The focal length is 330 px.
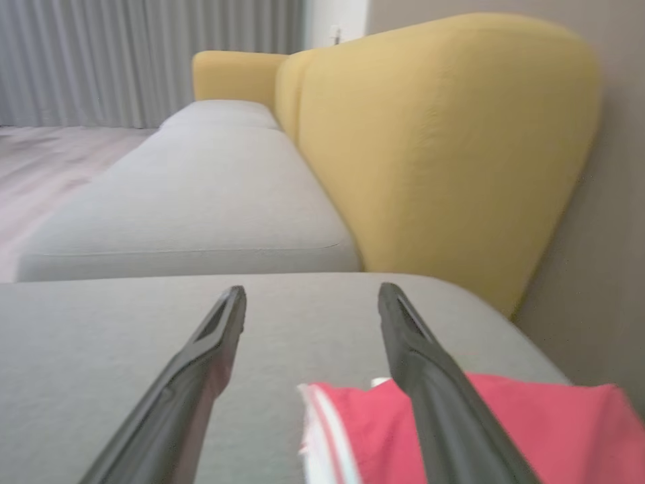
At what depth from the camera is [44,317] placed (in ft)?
0.93

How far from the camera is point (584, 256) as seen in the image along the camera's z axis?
0.55 m

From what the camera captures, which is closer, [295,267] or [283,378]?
[283,378]

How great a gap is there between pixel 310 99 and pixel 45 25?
3108 millimetres

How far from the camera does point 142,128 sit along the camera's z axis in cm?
325.6

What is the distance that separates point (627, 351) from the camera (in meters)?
0.50

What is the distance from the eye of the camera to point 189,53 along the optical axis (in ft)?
10.14

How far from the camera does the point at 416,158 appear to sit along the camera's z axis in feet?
1.62

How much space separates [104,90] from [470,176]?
3.67 metres

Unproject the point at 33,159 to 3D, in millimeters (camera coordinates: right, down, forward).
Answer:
(-1882, -543, 2072)

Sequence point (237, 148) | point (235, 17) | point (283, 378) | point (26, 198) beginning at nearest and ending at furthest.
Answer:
1. point (283, 378)
2. point (237, 148)
3. point (26, 198)
4. point (235, 17)

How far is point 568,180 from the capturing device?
53.4 centimetres

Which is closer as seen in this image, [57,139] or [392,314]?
[392,314]

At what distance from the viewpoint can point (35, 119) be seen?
3.05m

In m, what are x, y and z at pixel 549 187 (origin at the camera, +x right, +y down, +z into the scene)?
(0.351, -0.084, 0.530)

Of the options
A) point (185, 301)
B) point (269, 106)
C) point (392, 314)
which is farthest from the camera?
point (269, 106)

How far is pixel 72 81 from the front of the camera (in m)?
2.99

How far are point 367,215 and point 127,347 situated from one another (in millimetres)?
455

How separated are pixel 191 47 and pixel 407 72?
3.26 meters

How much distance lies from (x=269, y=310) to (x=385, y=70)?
46.7 centimetres

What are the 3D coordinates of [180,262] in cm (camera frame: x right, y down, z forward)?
(-22.0, 3.2, 50.1)

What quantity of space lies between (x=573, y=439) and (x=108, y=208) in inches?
26.37

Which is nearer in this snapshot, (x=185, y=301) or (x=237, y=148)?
(x=185, y=301)
